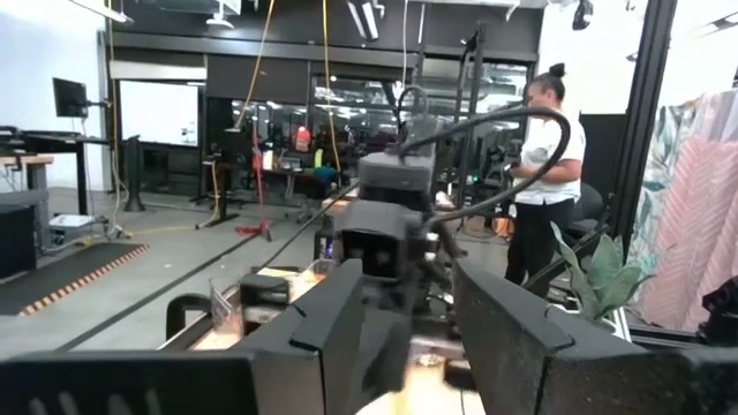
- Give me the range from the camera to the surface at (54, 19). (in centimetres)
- Around 407.3cm.
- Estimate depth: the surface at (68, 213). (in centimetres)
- Around 373.9cm.
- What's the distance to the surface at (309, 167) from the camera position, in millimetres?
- Around 4189mm.
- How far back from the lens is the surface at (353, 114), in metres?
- Around 4.694m.
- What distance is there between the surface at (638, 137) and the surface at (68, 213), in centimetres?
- Around 470.2cm.
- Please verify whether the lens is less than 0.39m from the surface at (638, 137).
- No.
